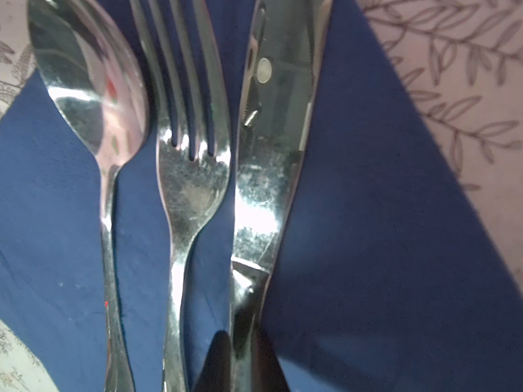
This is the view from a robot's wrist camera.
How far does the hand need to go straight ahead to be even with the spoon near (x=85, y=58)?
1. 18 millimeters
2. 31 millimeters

1. 18 millimeters

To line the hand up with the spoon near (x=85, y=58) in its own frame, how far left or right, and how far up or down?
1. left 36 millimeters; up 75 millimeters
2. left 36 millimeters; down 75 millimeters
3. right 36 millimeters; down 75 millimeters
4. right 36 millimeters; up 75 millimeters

1. left 36 millimeters; up 75 millimeters

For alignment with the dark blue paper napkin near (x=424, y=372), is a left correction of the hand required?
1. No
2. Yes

1. No

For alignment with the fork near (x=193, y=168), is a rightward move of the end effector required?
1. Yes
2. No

2. No

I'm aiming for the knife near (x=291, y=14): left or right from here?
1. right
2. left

1. right

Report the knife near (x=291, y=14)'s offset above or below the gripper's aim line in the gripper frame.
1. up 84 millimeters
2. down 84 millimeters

1. up 84 millimeters

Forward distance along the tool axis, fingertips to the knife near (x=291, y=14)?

11 millimeters

